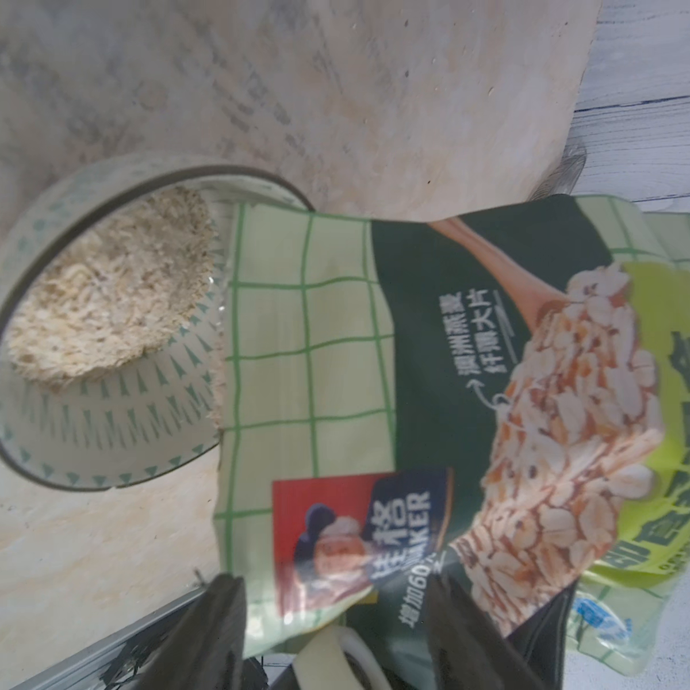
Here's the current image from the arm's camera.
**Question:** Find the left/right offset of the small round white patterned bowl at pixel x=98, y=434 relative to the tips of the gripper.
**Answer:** left 8.6 centimetres

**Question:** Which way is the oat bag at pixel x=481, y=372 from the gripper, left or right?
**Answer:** right

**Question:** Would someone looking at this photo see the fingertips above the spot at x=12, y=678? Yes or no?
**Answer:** yes

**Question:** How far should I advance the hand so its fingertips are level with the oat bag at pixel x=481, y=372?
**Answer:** 3.2 centimetres

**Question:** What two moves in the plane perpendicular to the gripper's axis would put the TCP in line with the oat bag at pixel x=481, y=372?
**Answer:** right 4.4 centimetres / up 3.8 centimetres

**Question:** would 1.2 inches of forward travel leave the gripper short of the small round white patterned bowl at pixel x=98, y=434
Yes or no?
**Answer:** yes

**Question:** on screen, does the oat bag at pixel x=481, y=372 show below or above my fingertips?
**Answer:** above

